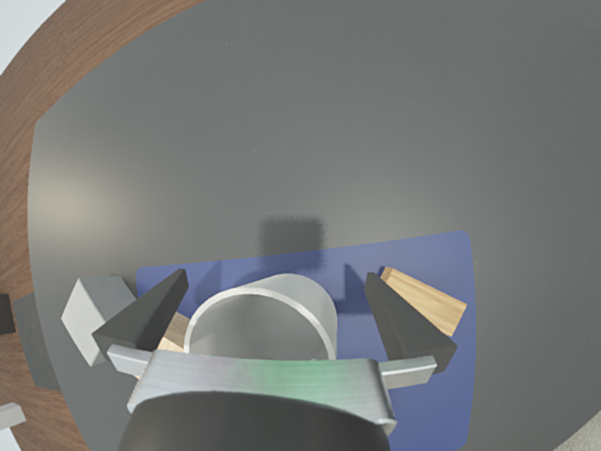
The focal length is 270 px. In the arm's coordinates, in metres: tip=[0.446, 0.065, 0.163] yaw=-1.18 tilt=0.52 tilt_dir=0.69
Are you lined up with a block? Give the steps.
Block: at (426, 300)
Spot straight below the gripper: (296, 272)
Offset right in the image ~ 0.100 m
Offset up in the image ~ -0.019 m
Image right, in the arm's axes = (cos(yaw), sin(yaw)) = (cos(-1.18), sin(-1.18)) = (0.381, -0.925)
Image up, in the arm's axes = (-sin(yaw), cos(yaw)) = (0.925, 0.381)
Move = offset right * image right + offset up * image up = 0.100 * (0.381, -0.925) + (-0.019) * (0.925, 0.381) = (0.021, -0.100) m
New position = tip + move = (0.446, 0.065) + (0.021, -0.100) = (0.467, -0.035) m
Length of the move = sqrt(0.021**2 + (-0.100)**2) = 0.102 m
Lined up (within 0.02 m)? 0.102 >= 0.02, so no
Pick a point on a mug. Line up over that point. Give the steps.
Mug: at (267, 321)
Spot straight below the gripper: (296, 272)
Offset right in the image ~ -0.024 m
Offset up in the image ~ -0.043 m
Image right, in the arm's axes = (cos(yaw), sin(yaw)) = (cos(-1.18), sin(-1.18)) = (0.381, -0.925)
Image up, in the arm's axes = (-sin(yaw), cos(yaw)) = (0.925, 0.381)
Move = offset right * image right + offset up * image up = -0.024 * (0.381, -0.925) + (-0.043) * (0.925, 0.381) = (-0.049, 0.006) m
New position = tip + move = (0.446, 0.065) + (-0.049, 0.006) = (0.397, 0.071) m
Length of the move = sqrt((-0.049)**2 + 0.006**2) = 0.049 m
Lined up before the move (within 0.02 m)? 0.049 >= 0.02, so no
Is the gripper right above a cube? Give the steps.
Cube: at (94, 311)
Spot straight below the gripper: (296, 272)
Offset right in the image ~ -0.171 m
Offset up in the image ~ -0.043 m
Image right, in the arm's axes = (cos(yaw), sin(yaw)) = (cos(-1.18), sin(-1.18)) = (0.381, -0.925)
Image up, in the arm's axes = (-sin(yaw), cos(yaw)) = (0.925, 0.381)
Move = offset right * image right + offset up * image up = -0.171 * (0.381, -0.925) + (-0.043) * (0.925, 0.381) = (-0.105, 0.142) m
New position = tip + move = (0.446, 0.065) + (-0.105, 0.142) = (0.341, 0.207) m
Length of the move = sqrt((-0.105)**2 + 0.142**2) = 0.177 m
Lined up (within 0.02 m)? 0.177 >= 0.02, so no
